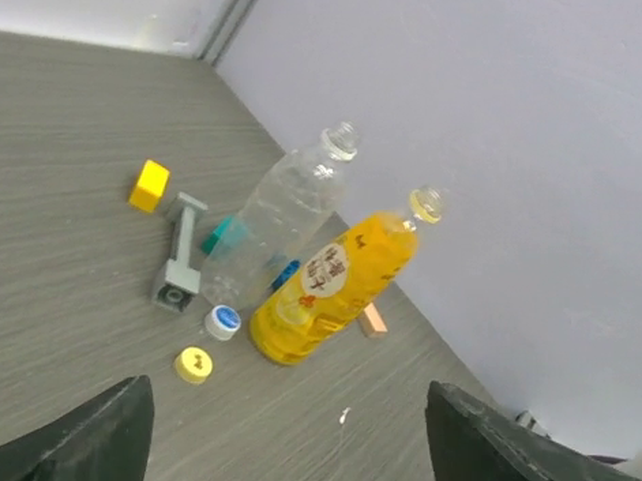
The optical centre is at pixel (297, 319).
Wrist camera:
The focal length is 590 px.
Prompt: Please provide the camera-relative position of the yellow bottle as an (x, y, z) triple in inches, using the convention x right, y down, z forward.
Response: 1.4, -1.3, 19.7

